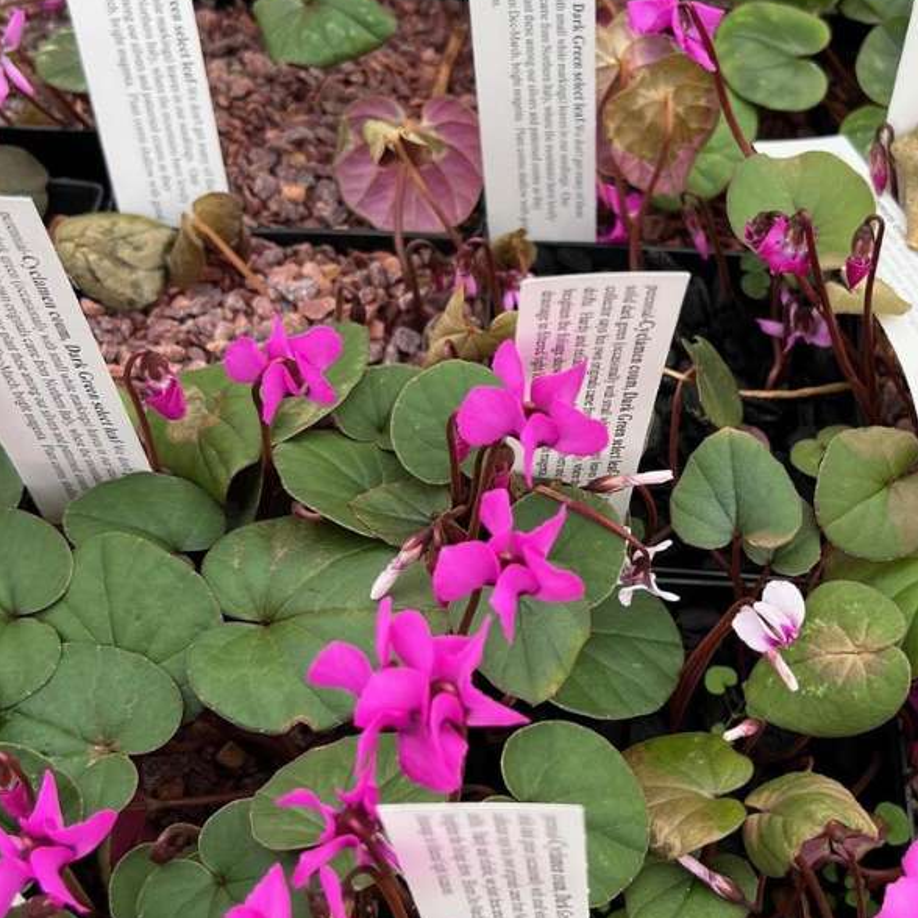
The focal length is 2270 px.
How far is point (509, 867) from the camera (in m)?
0.361
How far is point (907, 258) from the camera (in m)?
0.494
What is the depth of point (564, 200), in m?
0.516
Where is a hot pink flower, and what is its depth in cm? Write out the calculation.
Pixel: (414, 693)
Endpoints: (330, 642), (467, 743)
Size in pixels = sqrt((467 - 330)**2 + (743 - 642)**2) = 170 px
Physical size ~ 2.6 cm
Depth = focal length * physical size / size in pixels = 2270 * 2.6 / 170 = 34.7 cm
